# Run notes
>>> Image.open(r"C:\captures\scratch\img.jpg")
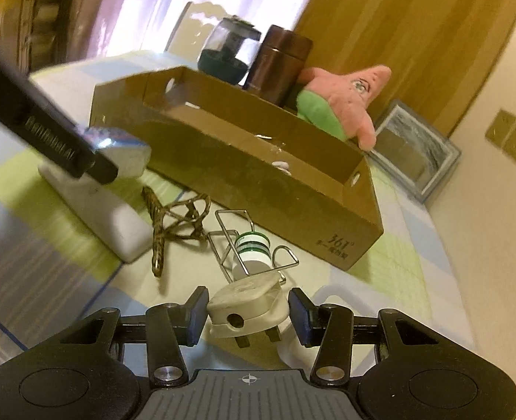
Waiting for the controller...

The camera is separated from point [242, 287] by 14.2 centimeters.
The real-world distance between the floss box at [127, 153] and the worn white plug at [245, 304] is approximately 15.0 centimeters.
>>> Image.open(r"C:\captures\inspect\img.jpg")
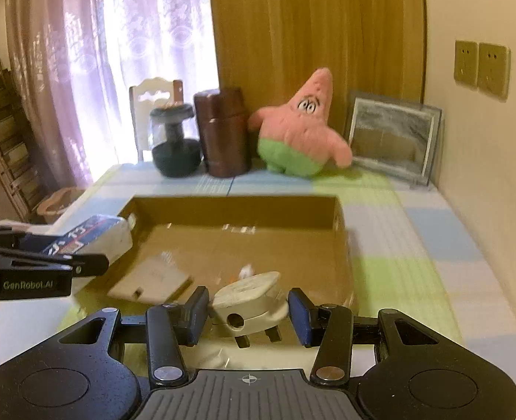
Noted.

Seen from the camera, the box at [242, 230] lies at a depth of 45.2 centimeters.
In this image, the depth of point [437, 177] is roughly 53.6 centimeters.
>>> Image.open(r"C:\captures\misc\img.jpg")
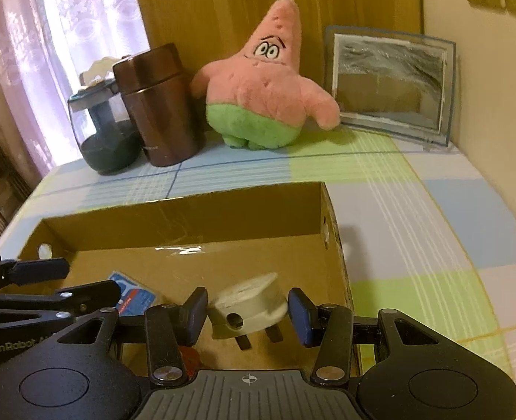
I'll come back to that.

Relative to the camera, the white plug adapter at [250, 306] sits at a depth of 12.4 centimeters.
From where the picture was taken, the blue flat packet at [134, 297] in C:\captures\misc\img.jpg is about 20.8 centimeters away.
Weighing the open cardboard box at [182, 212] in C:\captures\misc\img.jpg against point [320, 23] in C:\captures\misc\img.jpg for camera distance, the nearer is the open cardboard box at [182, 212] in C:\captures\misc\img.jpg.
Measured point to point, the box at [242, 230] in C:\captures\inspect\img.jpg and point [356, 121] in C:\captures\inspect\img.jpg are 37.7 centimeters apart.
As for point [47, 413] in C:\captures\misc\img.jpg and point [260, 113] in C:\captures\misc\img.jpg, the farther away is point [260, 113] in C:\captures\misc\img.jpg.
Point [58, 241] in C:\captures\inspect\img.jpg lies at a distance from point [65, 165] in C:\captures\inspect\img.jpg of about 209.0 centimeters.
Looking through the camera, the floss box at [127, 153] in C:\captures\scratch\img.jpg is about 19.7 centimeters away.
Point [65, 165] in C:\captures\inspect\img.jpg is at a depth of 177.5 centimeters.
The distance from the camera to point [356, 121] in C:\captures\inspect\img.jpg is 59.3 centimeters.
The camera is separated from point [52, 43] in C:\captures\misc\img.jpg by 98.4 centimeters.
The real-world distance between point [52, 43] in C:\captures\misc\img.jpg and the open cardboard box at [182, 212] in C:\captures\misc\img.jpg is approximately 156.4 centimeters.
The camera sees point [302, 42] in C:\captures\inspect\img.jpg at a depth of 54.5 centimeters.
